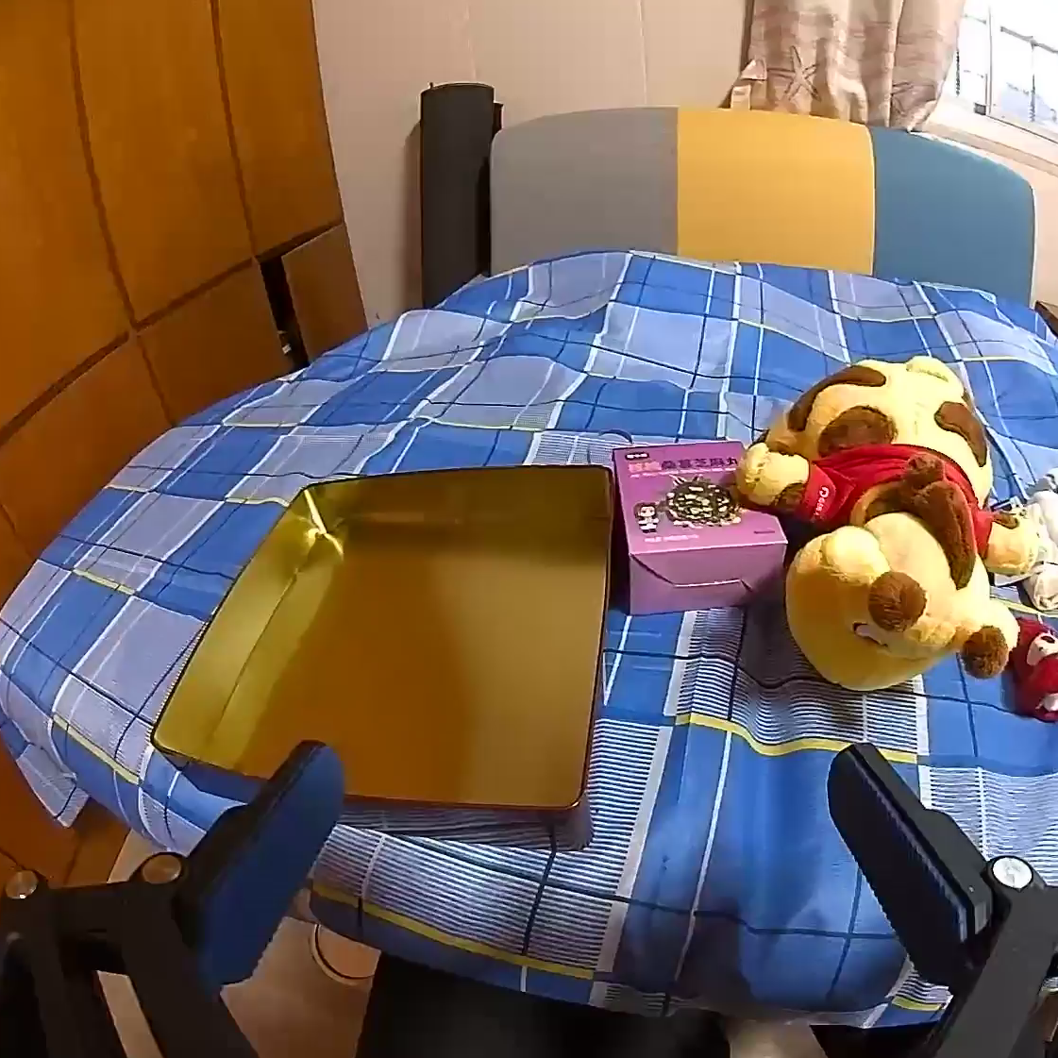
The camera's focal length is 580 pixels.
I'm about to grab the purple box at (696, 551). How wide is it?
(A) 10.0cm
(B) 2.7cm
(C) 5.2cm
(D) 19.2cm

(A)

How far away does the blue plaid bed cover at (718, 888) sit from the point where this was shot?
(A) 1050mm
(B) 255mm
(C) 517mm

(B)

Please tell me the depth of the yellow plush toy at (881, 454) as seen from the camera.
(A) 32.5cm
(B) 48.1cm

(A)

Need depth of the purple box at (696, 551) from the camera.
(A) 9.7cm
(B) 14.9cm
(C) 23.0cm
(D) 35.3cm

(D)

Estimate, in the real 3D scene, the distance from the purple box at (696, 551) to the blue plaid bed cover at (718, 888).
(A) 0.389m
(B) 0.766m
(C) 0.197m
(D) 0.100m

(C)

